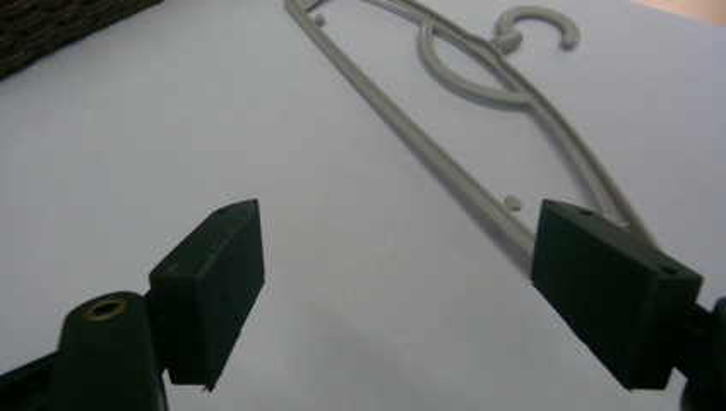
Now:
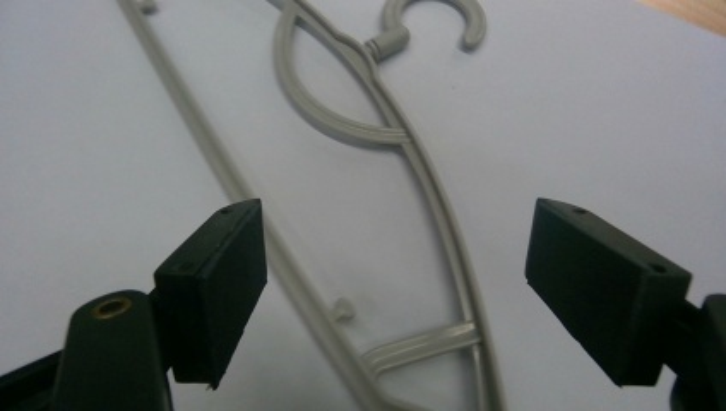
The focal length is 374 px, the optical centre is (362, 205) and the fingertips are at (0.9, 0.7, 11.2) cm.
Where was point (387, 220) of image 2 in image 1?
[529, 152]
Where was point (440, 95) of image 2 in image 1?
[552, 75]
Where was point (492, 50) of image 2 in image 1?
[584, 50]
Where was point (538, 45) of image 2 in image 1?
[622, 46]
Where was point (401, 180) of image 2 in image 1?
[532, 129]
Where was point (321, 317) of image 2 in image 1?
[495, 208]
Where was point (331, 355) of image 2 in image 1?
[509, 238]
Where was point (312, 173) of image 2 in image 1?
[463, 123]
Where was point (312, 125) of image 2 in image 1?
[455, 94]
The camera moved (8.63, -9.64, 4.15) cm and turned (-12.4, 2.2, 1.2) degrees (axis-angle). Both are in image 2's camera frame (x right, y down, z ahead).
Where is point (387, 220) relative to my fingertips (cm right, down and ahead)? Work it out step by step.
Same point in image 1: (529, 152)
Lens distortion: small
With the camera's turn undone = (529, 152) rotated by (12.4, -2.2, -1.2) degrees = (519, 63)
Parallax in y = 63 - 220 = -157 px
Pixels from centre = 63 - 205 = -142 px
Depth = (focal length · move down - pixels from centre · move ahead) / parallax = (374 · (-9.64) - (-142) · 4.15) / (-157) = (-3605.36 - (-589.3)) / (-157) = -3016.06 / (-157) = 19.2 cm
Right of the camera = (x - centre x) · depth / focal length = (387 - 362) · 19.2 / 374 = 1.3 cm
Down from the camera = (y - centre y) · depth / focal length = (220 - 205) · 19.2 / 374 = 0.8 cm
From the fingertips = (right, down, depth) - fingertips = (1.3, 0.8, 19.2) - (0.9, 0.7, 11.2) = (0.4, 0.1, 8.0) cm
Is that point where the fingertips would close? no
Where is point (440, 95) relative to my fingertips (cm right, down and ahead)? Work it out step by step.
Same point in image 1: (552, 75)
Lens distortion: small
With the camera's turn undone = (552, 75) rotated by (12.4, -2.2, -1.2) degrees = (550, -25)
Parallax in y = -25 - 95 = -120 px
Pixels from centre = -25 - 205 = -230 px
Depth = (focal length · move down - pixels from centre · move ahead) / parallax = (374 · (-9.64) - (-230) · 4.15) / (-120) = (-3605.36 - (-954.5)) / (-120) = -2650.86 / (-120) = 22.1 cm
Right of the camera = (x - centre x) · depth / focal length = (440 - 362) · 22.1 / 374 = 4.6 cm
Down from the camera = (y - centre y) · depth / focal length = (95 - 205) · 22.1 / 374 = -6.5 cm
From the fingertips = (right, down, depth) - fingertips = (4.6, -6.5, 22.1) - (0.9, 0.7, 11.2) = (3.7, -7.2, 10.9) cm
Is that point where the fingertips would close? no
